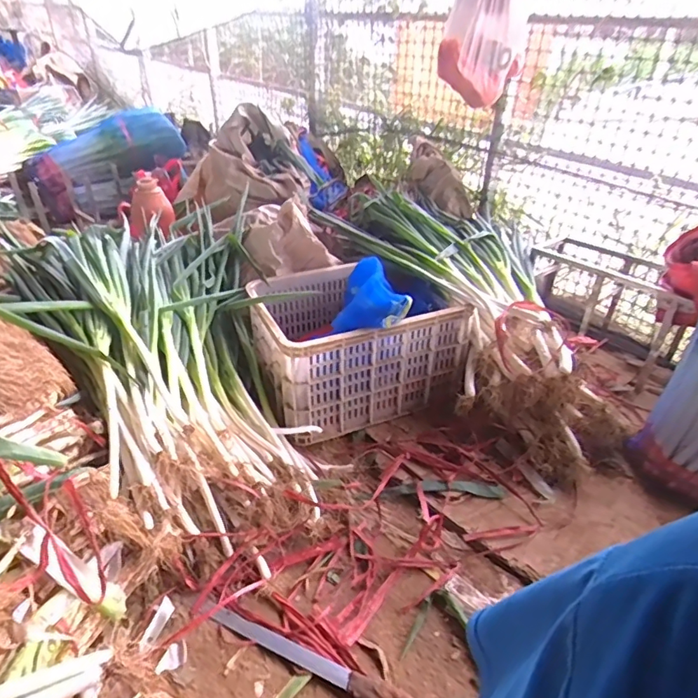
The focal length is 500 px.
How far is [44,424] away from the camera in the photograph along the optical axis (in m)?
0.90

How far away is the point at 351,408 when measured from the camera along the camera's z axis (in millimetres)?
1261

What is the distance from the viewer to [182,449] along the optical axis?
100.8 centimetres

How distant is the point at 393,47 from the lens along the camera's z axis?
215.1 centimetres

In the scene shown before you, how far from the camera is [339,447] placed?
4.151 ft

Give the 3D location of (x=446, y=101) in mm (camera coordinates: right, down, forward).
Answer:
(402, -1020, 2055)

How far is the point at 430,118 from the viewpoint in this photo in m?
2.19

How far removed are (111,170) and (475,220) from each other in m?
1.71

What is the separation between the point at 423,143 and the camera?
208.2 centimetres

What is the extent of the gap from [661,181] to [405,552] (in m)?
1.38

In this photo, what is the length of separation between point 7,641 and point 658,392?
1.66 m

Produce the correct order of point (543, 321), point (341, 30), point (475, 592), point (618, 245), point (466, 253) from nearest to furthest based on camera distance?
point (475, 592) → point (543, 321) → point (466, 253) → point (618, 245) → point (341, 30)

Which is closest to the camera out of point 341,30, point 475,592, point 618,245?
point 475,592

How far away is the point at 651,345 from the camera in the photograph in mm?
1647

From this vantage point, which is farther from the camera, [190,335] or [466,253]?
[466,253]

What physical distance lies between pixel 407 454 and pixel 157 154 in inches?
82.81

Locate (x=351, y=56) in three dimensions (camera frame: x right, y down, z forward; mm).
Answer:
(13, -1365, 2331)

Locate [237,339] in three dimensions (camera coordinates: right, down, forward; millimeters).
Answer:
(-304, -25, 1361)

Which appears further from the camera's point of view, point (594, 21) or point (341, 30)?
point (341, 30)

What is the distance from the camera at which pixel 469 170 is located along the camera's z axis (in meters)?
2.11

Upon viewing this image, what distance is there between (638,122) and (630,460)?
1096 mm

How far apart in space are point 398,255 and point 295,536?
0.81m

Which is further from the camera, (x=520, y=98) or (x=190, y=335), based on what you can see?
(x=520, y=98)
